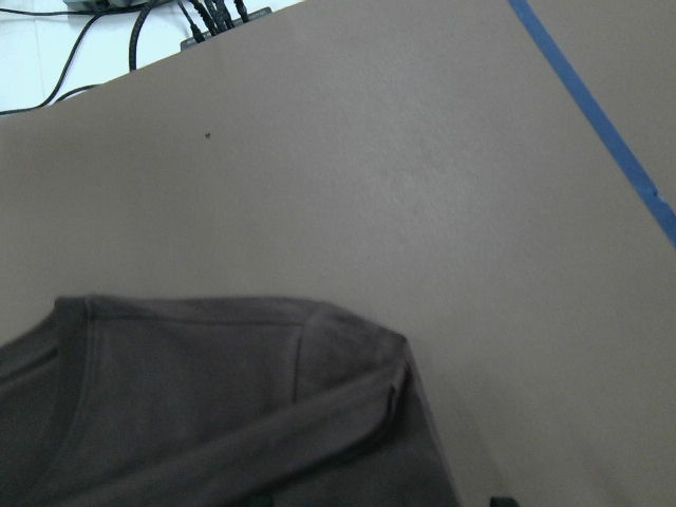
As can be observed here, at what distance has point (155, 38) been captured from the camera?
50.1 centimetres

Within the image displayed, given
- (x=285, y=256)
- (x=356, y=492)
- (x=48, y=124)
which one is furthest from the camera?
(x=48, y=124)

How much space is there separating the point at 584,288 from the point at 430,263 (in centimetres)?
7.7

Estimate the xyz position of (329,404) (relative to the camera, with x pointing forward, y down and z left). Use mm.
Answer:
(242, 75, 5)

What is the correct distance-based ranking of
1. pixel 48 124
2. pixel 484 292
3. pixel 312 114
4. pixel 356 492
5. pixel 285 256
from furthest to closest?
pixel 48 124 → pixel 312 114 → pixel 285 256 → pixel 484 292 → pixel 356 492

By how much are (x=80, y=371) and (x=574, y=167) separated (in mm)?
296

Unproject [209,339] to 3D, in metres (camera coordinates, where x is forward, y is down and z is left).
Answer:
(0.266, 0.048, 0.071)

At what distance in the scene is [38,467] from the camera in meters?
0.26

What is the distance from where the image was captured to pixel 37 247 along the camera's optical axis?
30.8 cm

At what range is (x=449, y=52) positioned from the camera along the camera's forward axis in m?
0.31

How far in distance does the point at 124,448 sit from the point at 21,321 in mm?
106

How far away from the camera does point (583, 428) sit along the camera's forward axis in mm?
222

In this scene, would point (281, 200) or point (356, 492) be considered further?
point (281, 200)

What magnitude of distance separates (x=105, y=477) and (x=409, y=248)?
19.8 cm

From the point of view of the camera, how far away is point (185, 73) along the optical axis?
1.119 feet

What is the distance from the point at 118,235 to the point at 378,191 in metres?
0.16

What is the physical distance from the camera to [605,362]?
23.1cm

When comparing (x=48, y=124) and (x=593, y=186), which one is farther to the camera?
(x=48, y=124)

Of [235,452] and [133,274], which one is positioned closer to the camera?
[235,452]

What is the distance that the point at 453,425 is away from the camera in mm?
232

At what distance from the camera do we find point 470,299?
0.25 meters

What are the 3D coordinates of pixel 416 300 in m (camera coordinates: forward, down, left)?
(0.257, 0.026, -0.041)

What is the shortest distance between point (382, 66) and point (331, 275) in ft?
0.47
